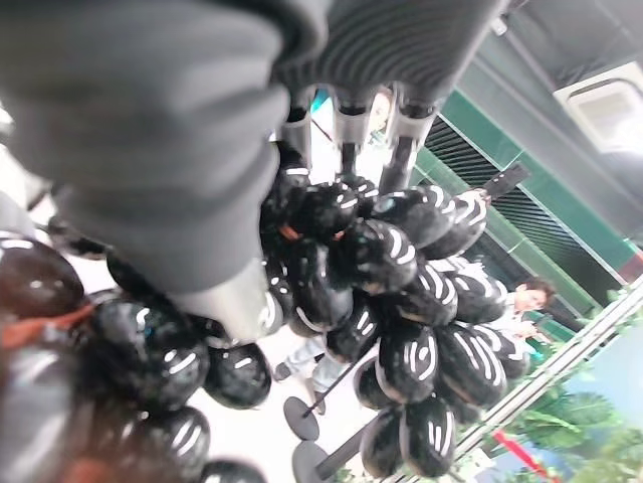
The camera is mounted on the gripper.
Could you estimate how far the surface at <504, 308> is from the camera?
1. 31.6 inches 2. 16.5 inches 3. 4.5 inches 4. 8.6 inches
Answer: 3
Give me the depth of the surface at <251, 327>.
1. 2.5 inches 2. 3.5 inches
Answer: 2
Depth to the surface at <328, 209>, please.
1. 4.2 inches 2. 9.3 inches 3. 13.9 inches 4. 6.2 inches
Answer: 1
How far from the camera would you say the surface at <474, 28> is?
1. 4.7 inches 2. 7.8 inches 3. 2.9 inches
Answer: 3
Is the surface at <355, 191> nearer the camera than the surface at <243, 239>, or is it the reverse?
1. the surface at <243, 239> 2. the surface at <355, 191>
Answer: 1
I need to know: is the surface at <280, 96> over 4 inches from the camera?
1. Yes 2. No
Answer: 2
